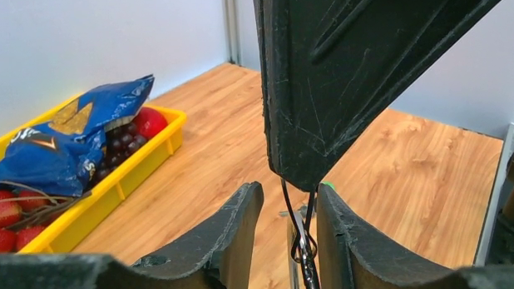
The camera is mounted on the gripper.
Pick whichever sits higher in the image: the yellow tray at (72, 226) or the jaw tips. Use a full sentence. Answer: In the image, the jaw tips appear higher than the yellow tray at (72, 226).
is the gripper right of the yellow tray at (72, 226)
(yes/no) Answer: Yes
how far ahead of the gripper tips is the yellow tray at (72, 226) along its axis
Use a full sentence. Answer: Only counting the approach direction, the yellow tray at (72, 226) is forward of the fingertip plane by 5.2in.
